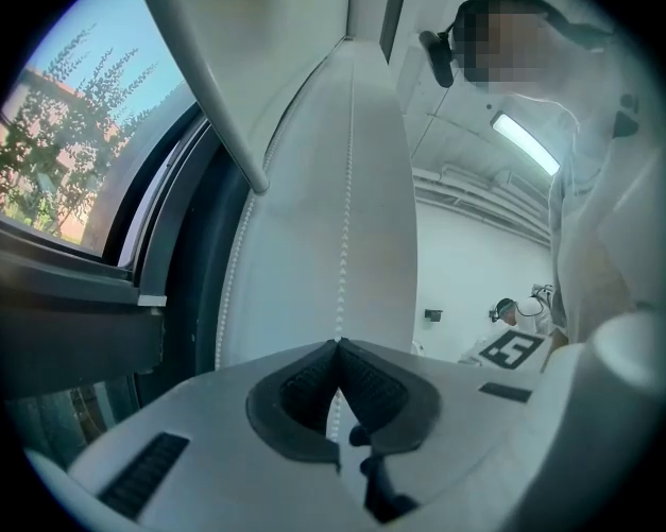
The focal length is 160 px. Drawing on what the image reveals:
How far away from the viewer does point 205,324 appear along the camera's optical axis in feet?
0.447

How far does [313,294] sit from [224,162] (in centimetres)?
20.4

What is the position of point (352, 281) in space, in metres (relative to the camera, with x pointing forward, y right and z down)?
(0.172, 0.021, 0.017)

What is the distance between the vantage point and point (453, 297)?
168.7cm

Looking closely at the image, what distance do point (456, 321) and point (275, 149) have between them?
2.313 meters

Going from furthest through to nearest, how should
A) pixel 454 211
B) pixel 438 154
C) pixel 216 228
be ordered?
pixel 454 211, pixel 438 154, pixel 216 228

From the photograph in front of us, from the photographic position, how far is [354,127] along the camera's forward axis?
21.4 centimetres

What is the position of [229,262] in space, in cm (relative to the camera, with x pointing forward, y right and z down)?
(17.1, -12.2, -0.4)

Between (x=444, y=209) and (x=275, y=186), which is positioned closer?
(x=275, y=186)

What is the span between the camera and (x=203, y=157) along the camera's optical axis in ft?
0.434

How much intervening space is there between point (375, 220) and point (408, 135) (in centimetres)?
189.2

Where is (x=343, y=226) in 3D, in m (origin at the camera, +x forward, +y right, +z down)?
(0.182, 0.012, -0.046)

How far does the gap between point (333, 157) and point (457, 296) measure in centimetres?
221.7

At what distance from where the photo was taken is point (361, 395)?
3.13 inches

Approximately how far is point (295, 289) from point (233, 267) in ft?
0.262

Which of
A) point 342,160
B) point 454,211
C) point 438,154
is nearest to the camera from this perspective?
point 342,160

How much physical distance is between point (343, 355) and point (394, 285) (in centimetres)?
10.2

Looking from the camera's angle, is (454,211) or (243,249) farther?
(454,211)

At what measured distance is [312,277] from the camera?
178 mm

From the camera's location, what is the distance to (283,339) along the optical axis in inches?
6.46

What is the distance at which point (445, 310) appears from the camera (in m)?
1.660

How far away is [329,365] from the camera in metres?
0.092

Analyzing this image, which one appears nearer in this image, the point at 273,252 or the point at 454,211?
the point at 273,252
